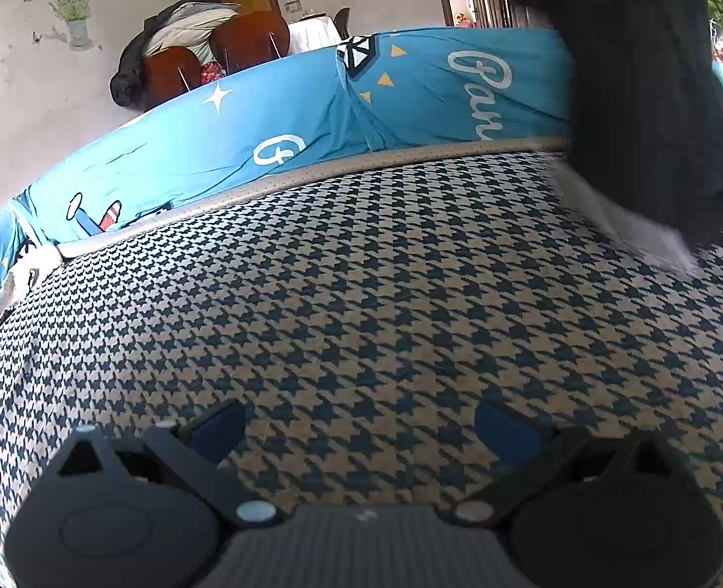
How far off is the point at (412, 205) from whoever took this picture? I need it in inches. About 13.8 inches from the camera.
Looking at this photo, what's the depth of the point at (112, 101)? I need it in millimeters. About 1267 millimeters from the camera.
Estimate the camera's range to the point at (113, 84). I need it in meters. Roughly 1.213 meters from the viewpoint.
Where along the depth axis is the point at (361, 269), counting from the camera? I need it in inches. Roughly 11.6 inches from the viewpoint.
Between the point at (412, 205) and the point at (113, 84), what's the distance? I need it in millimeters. Somewhere around 1731 millimeters.
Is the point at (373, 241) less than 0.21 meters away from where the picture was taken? No
